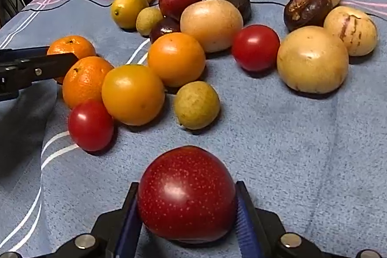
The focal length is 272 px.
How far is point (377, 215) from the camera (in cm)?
9.4
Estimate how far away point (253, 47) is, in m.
0.16
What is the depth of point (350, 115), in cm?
13.2
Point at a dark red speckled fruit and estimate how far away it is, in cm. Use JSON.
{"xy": [187, 206], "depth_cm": 9.4}
